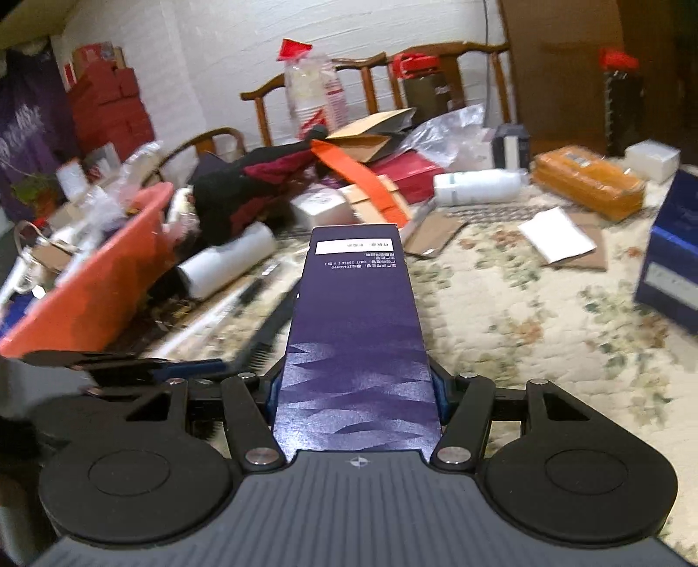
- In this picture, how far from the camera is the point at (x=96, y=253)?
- 211 millimeters
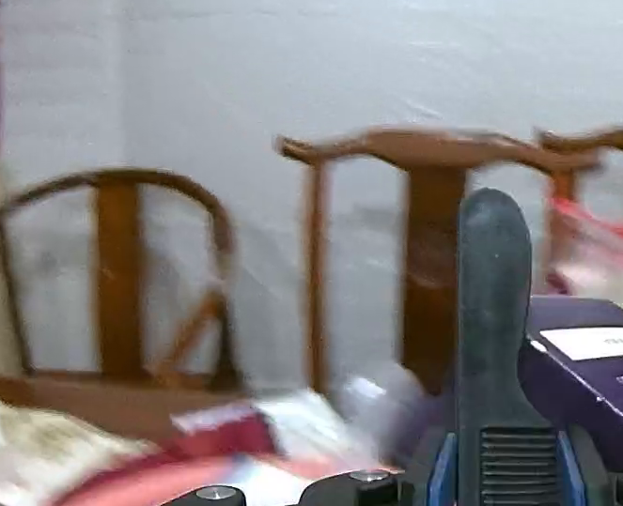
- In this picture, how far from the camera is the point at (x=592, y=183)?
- 1432 millimeters
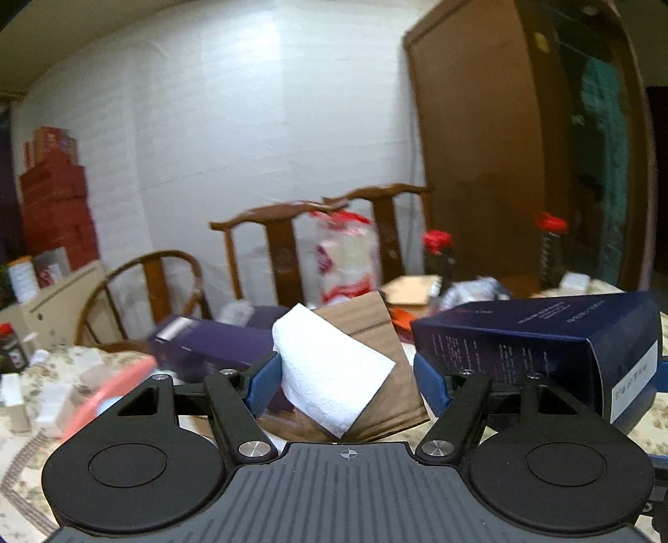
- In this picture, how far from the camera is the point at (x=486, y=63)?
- 822 millimeters
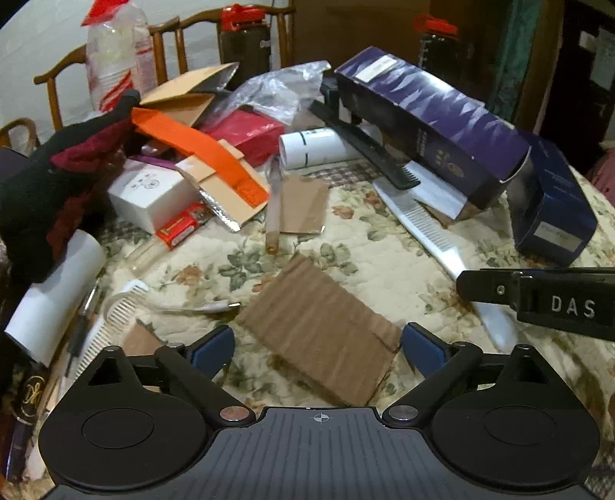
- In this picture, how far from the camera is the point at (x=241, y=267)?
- 190 millimeters
